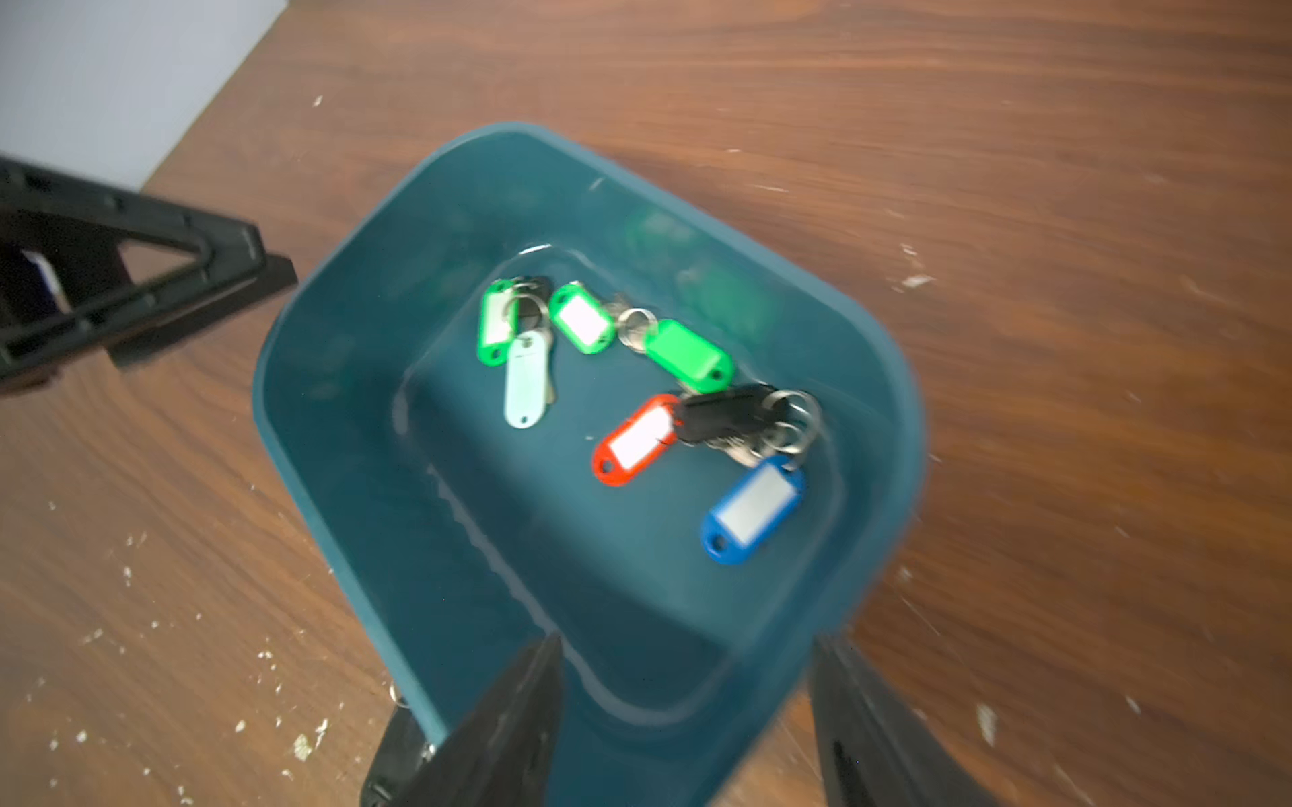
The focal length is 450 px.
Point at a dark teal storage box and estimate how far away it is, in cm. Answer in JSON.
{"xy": [478, 542], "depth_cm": 21.3}
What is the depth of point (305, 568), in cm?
23.7
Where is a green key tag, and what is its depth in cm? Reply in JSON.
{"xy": [581, 317], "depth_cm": 23.3}
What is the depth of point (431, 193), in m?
0.220
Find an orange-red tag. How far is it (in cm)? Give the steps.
Position in the image: (639, 441)
Edges: (597, 477), (673, 411)
Size in the image = sqrt((673 - 597)^2 + (477 - 411)^2) = 101 px
Real size: about 4.6 cm
Depth = focal length * real size / size in the image = 450 * 4.6 / 101 = 20.5 cm
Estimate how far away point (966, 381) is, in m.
0.188
